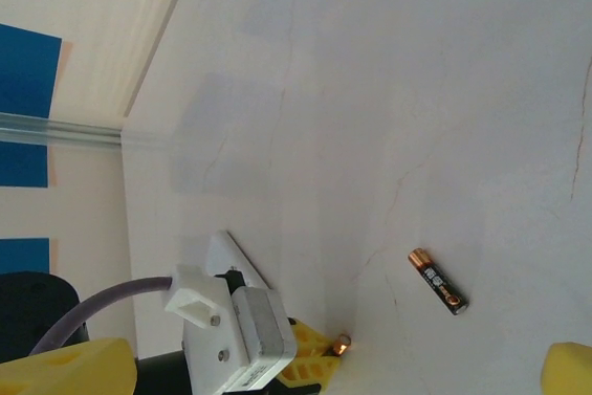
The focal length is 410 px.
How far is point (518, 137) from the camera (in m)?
0.200
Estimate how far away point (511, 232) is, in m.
0.202
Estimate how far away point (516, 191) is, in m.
0.201
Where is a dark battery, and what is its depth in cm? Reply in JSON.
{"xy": [433, 275], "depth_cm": 23.0}
